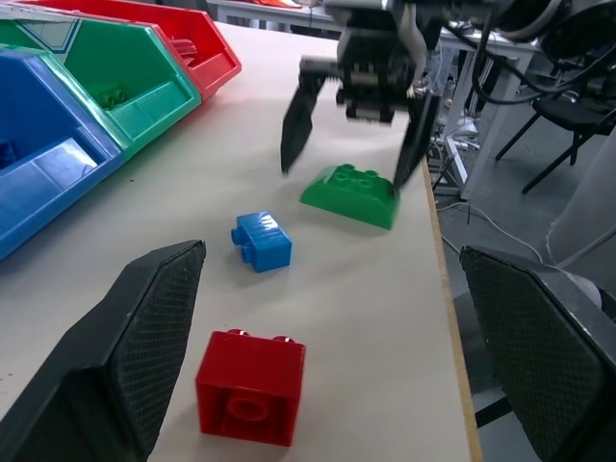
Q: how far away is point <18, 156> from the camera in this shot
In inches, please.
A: About 8.5 inches.
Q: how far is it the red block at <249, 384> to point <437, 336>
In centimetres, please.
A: About 9.7 centimetres.
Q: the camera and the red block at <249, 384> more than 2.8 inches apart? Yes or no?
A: Yes
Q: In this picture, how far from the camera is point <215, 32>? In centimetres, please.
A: 39.5 centimetres, roughly.
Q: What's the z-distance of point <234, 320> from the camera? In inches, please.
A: Approximately 6.7 inches.
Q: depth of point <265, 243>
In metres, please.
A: Approximately 0.192 metres.
